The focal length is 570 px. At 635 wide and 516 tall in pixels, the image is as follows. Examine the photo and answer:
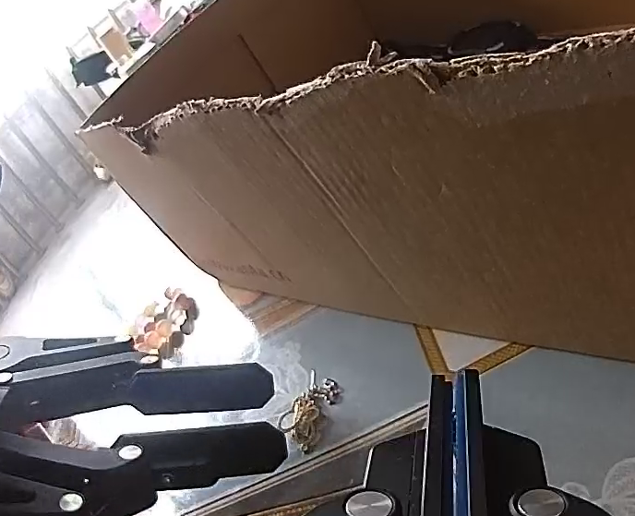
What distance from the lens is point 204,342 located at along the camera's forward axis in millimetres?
287

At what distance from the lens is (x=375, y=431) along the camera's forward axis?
19.0 cm

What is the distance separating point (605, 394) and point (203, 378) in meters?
0.140

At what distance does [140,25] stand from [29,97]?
3.063 ft

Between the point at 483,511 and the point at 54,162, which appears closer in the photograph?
the point at 483,511

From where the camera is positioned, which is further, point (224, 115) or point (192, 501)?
point (192, 501)

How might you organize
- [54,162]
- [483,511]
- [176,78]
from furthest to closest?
1. [54,162]
2. [176,78]
3. [483,511]

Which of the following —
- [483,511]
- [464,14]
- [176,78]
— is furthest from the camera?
[464,14]

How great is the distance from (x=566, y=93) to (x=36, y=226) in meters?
2.657

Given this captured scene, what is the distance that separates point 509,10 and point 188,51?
0.625 ft

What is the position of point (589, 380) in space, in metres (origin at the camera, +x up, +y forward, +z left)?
(-0.038, 0.154, -0.081)

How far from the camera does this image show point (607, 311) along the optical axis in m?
0.134

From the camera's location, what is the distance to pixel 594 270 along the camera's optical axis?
0.123 meters

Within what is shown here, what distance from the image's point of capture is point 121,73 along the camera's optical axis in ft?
5.189

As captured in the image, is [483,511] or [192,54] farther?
[192,54]

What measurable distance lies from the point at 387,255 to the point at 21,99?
103.54 inches

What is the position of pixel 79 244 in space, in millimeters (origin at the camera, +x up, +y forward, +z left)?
(51, 2094, 945)

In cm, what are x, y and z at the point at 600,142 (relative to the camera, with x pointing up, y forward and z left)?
(2.1, 9.2, -5.1)

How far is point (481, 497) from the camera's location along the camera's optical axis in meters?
0.077

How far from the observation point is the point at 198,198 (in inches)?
8.82

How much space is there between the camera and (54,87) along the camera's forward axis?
238.4cm

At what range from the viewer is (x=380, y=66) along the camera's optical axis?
110 mm

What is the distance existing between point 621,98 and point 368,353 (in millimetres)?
153
